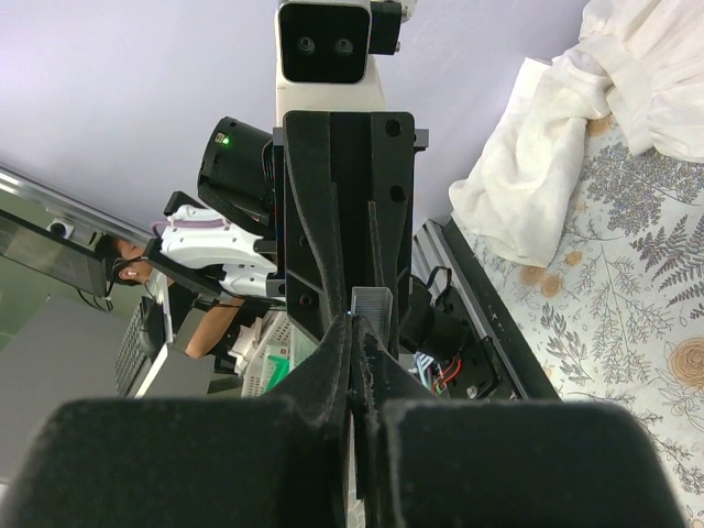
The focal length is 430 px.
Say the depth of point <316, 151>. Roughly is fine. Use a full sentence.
The distance from the camera to point <316, 151> is 0.19 m.
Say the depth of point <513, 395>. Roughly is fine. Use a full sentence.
The distance from the camera to point <513, 395> is 0.47 m.
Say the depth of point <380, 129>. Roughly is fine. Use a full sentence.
The distance from the camera to point <380, 129> is 0.20 m.
